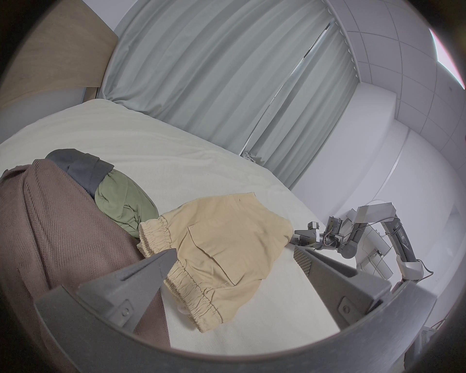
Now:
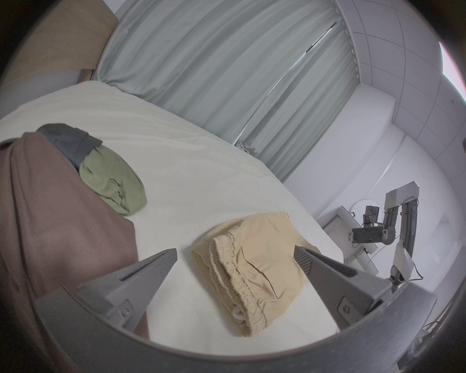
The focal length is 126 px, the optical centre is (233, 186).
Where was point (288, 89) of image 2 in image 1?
[289, 95]
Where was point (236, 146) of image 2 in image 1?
[242, 156]
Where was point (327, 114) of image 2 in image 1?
[330, 117]
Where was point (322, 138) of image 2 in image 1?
[327, 141]
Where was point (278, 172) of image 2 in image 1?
[286, 179]
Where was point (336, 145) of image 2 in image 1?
[342, 147]
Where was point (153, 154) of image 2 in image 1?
[163, 174]
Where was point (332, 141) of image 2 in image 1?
[338, 143]
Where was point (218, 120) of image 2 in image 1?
[223, 132]
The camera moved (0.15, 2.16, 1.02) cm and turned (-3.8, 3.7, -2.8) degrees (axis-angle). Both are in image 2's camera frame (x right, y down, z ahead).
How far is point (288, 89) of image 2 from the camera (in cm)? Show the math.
In image 1: (289, 95)
Lens distortion: too large to triangulate
Depth ≈ 109.1 cm
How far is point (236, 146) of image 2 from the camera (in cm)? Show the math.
In image 1: (242, 156)
Lens distortion: small
Corrected for the turn = (242, 156) rotated by (3.8, -3.7, 2.8) degrees = (236, 147)
Disparity in y = 147 - 146 = 1 px, too small to triangulate
Depth ≈ 140.6 cm
